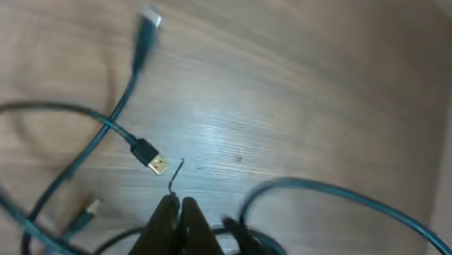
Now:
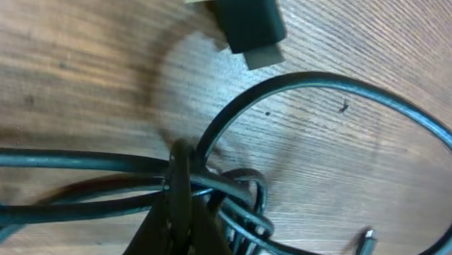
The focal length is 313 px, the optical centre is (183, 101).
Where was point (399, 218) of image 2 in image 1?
[319, 222]
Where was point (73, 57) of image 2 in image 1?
[113, 157]
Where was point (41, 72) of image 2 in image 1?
[102, 166]
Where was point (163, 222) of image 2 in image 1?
on the gripper
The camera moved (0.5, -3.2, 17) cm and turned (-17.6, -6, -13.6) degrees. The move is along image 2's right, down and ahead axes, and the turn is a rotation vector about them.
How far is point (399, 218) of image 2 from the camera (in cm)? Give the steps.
In image 1: (319, 222)
Lens distortion: small
Corrected for the turn = (319, 222) rotated by (17.6, 6, 13.6) degrees = (326, 155)
Disparity in x = 326 - 399 = -73 px
Pixels from centre = 326 - 183 = 143 px
Depth = (focal length * move right - pixels from centre * move ahead) / disparity = (313 * 0.5 - 143 * 17) / (-73) = (156.5 - 2431) / (-73) = -2274.5 / (-73) = 31.2 cm
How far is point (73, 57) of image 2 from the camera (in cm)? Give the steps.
In image 1: (113, 157)
Lens distortion: small
Corrected for the turn = (113, 157) rotated by (17.6, 6, 13.6) degrees = (147, 47)
Disparity in x = 147 - 73 = 74 px
Pixels from centre = 147 - 183 = -36 px
Depth = (focal length * move right - pixels from centre * move ahead) / disparity = (313 * 0.5 - (-36) * 17) / 74 = (156.5 - (-612)) / 74 = 768.5 / 74 = 10.4 cm
